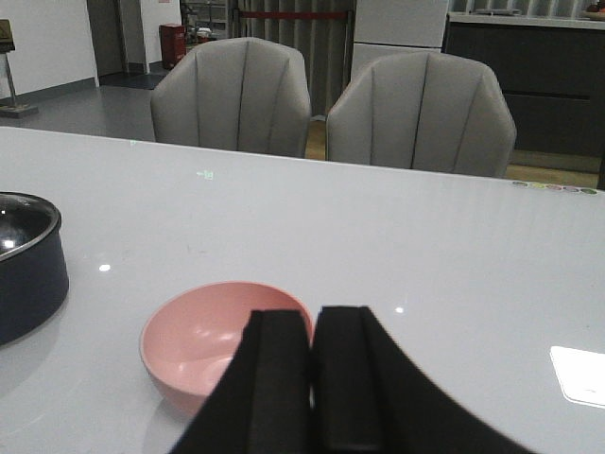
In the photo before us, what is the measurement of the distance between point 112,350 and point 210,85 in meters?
1.080

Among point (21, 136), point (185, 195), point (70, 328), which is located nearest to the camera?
point (70, 328)

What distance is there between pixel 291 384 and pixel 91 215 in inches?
26.30

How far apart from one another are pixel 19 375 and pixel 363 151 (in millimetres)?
1015

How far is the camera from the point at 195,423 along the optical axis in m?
0.077

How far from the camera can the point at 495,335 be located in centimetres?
45.9

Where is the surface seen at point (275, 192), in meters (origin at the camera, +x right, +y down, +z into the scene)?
(-0.051, -0.041, 0.769)

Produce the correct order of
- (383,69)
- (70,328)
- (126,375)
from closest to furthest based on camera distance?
(126,375) → (70,328) → (383,69)

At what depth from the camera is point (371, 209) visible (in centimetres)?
71.8

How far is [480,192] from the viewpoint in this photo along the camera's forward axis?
0.784 metres

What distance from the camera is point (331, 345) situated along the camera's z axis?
0.335ft

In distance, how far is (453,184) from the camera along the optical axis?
0.812m

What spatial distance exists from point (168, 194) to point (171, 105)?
0.660 meters

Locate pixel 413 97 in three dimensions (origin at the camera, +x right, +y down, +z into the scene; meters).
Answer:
(0.295, -0.327, 1.276)

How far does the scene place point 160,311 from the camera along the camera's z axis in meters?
0.385

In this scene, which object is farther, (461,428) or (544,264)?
(544,264)

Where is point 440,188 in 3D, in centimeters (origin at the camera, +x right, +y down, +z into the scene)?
(23.2, -4.9, 79.8)

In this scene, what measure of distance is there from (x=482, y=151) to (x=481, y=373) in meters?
0.887

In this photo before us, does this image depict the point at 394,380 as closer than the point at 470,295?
Yes

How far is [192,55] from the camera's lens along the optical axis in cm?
136.4

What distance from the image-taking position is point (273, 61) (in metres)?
1.346

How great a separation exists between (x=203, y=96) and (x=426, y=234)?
947 millimetres

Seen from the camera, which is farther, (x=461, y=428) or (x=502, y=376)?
(x=502, y=376)
